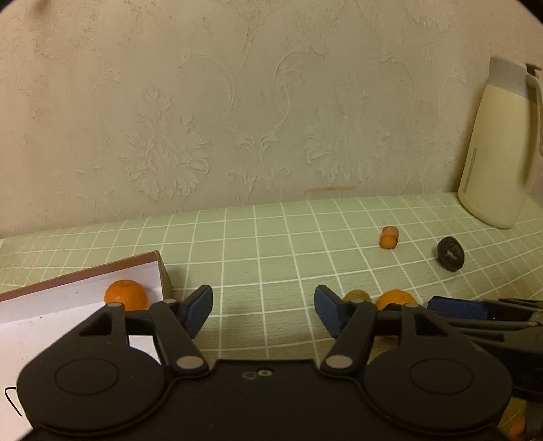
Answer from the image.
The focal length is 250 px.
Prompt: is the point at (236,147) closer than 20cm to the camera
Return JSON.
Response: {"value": false}

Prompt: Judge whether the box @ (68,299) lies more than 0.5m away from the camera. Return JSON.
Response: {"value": false}

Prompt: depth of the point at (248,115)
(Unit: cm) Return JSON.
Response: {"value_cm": 30}

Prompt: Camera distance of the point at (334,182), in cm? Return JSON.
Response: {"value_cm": 37}

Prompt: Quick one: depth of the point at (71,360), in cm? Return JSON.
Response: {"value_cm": 5}

